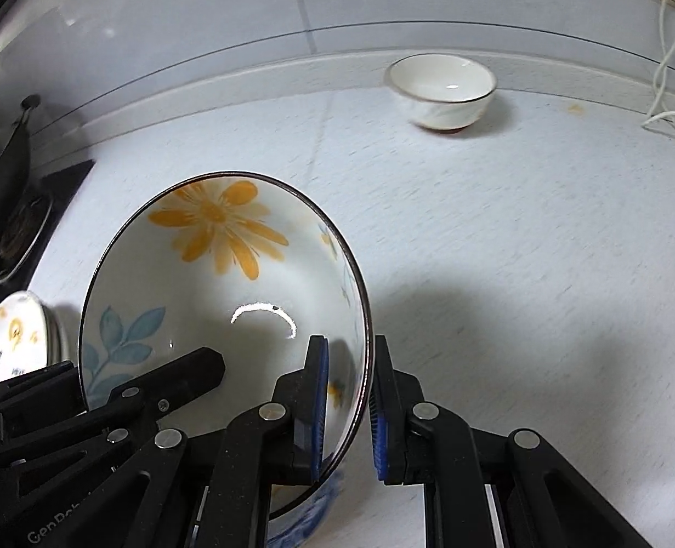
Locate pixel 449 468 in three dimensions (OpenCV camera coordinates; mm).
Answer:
(23, 40, 58)

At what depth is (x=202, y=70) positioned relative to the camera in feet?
1.333

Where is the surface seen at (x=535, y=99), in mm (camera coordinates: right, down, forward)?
(235, -203, 306)

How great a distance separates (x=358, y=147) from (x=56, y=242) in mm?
465

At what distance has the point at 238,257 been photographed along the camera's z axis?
0.150 m

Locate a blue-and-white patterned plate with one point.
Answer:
[305,522]

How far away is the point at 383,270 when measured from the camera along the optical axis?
0.241 m

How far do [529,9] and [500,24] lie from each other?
44 millimetres

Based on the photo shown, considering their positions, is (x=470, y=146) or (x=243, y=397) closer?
(x=243, y=397)

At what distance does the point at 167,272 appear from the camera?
144 millimetres

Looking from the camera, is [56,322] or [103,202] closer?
[56,322]

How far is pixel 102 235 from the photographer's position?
0.353 m

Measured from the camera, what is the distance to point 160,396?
11.3 cm

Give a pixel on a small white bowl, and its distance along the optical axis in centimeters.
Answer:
(442, 92), 33.7 centimeters

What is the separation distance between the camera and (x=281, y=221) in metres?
0.129

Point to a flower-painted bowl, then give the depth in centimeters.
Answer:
(228, 286), 15.6 centimeters

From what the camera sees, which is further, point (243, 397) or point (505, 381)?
point (505, 381)

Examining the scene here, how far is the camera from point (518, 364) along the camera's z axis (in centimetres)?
18.4

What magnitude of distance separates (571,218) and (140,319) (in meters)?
0.303

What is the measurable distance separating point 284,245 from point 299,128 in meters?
0.271
